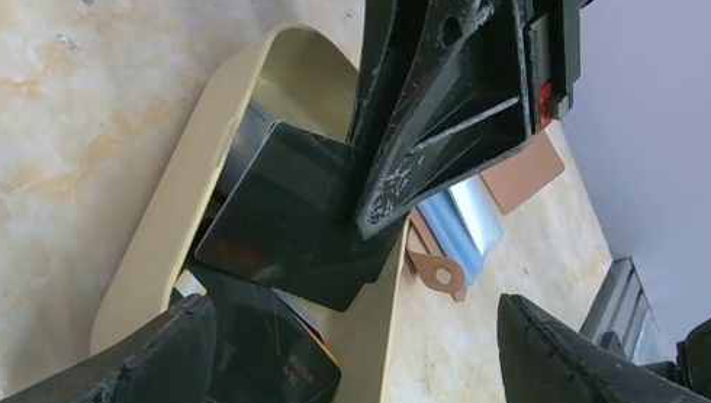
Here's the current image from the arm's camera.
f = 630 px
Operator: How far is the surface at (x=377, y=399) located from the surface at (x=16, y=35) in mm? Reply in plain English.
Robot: The distance is about 178 mm.
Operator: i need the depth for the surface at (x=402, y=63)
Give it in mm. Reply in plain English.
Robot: Its depth is about 235 mm.
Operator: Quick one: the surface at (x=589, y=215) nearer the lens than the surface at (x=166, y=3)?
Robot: No.
